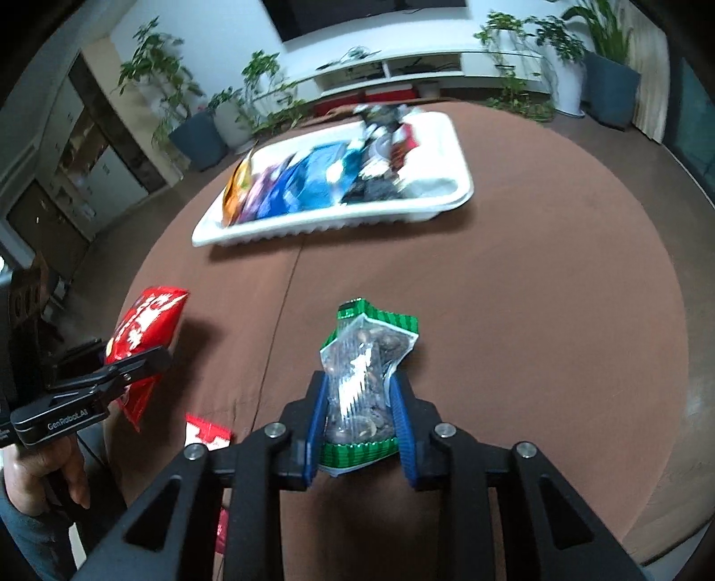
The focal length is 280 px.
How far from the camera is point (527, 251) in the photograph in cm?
17.2

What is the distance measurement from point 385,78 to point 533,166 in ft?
6.153

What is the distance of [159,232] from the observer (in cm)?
176.3

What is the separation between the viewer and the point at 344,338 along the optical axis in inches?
4.65

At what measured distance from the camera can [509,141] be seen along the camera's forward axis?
255 mm

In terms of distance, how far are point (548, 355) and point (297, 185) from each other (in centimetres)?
25.2

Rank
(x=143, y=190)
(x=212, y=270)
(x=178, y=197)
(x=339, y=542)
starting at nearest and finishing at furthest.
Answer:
(x=339, y=542) < (x=212, y=270) < (x=178, y=197) < (x=143, y=190)

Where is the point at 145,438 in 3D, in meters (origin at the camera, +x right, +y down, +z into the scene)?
(-0.206, 0.124, 0.182)

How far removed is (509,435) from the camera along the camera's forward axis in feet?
0.389

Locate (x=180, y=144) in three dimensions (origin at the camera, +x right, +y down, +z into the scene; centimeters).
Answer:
(-167.8, -156.2, 181.1)

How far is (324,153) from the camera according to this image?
24.9 cm

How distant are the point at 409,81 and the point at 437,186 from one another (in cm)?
199.7

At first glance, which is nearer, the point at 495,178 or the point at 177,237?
the point at 495,178

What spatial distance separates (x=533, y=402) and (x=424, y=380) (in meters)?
0.067

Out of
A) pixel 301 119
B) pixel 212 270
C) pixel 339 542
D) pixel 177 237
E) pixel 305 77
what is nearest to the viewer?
pixel 339 542

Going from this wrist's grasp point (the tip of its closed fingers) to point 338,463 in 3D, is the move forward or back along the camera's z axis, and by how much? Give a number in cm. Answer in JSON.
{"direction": "back", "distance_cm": 3.8}

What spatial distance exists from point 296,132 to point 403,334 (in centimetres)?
50.0

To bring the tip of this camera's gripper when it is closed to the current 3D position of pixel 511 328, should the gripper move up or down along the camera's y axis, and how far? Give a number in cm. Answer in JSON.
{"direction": "up", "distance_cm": 2.5}

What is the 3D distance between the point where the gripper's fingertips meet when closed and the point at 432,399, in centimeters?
4.5

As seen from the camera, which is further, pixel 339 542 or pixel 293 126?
pixel 293 126

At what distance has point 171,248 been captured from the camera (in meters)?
0.358

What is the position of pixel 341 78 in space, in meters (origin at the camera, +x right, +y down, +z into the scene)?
(-0.130, -1.779, 1.544)

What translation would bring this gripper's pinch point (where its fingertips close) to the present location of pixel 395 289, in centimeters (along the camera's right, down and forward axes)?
(2.5, -5.1, 5.9)

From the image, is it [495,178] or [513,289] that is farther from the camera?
[495,178]

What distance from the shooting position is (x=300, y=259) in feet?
0.770

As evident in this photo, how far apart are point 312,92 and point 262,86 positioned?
17.80 inches

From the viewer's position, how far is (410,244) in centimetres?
20.7
